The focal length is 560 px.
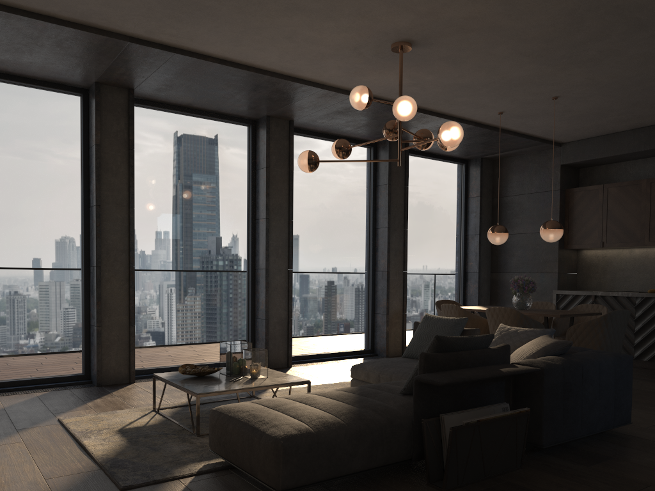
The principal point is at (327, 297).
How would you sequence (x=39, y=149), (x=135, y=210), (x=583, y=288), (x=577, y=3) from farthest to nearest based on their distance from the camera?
(x=583, y=288)
(x=135, y=210)
(x=39, y=149)
(x=577, y=3)

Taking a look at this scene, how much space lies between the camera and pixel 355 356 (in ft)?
25.5

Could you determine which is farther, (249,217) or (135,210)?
(249,217)

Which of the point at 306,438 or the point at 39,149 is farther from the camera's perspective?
the point at 39,149

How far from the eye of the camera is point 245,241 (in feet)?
22.5

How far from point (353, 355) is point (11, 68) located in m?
5.12

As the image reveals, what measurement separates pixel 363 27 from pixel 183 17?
1358 mm

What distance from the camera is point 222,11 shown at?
414cm

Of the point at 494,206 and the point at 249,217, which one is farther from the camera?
the point at 494,206

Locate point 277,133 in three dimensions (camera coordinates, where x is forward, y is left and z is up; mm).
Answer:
(6764, 594, 1957)

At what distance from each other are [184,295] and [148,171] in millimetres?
1418

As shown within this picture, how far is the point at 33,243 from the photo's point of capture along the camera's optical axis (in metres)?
5.54

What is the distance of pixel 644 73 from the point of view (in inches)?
209

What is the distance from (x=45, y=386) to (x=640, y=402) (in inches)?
222

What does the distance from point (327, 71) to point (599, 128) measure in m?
4.00

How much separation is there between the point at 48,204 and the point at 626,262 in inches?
287

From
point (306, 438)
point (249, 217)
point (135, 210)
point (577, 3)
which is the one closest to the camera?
point (306, 438)

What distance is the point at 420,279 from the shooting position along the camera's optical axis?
860 cm

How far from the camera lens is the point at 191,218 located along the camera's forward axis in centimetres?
646

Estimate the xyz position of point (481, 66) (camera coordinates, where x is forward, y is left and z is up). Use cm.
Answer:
(517, -141, 211)

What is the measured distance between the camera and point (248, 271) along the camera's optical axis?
6903mm

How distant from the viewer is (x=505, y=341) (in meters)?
4.55

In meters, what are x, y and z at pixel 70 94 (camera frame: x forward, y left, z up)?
(5.68, 2.59, 2.04)
